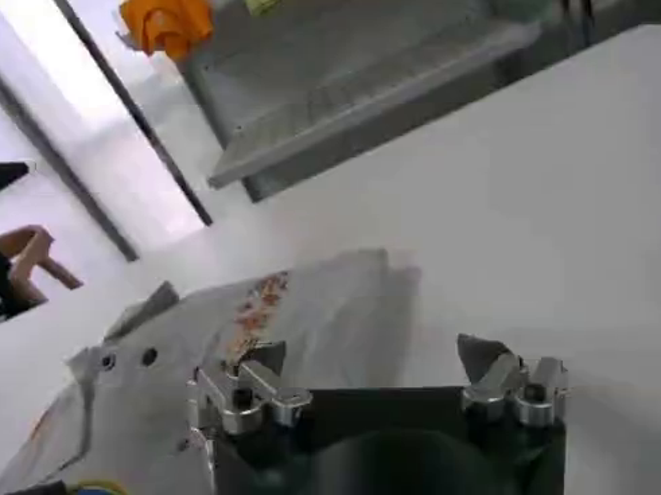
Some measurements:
1. Depth estimate for the spot at (232, 110), please. (Unit: centimetres) A rough figure will do. Don't use digits.
one hundred forty-eight centimetres
2. For the spot at (415, 354) and the spot at (615, 58), whose distance to the camera is larger?
the spot at (615, 58)
3. Range to the spot at (11, 100) (centimetres)? A rough figure will do. Don't use digits.
one hundred seventy centimetres
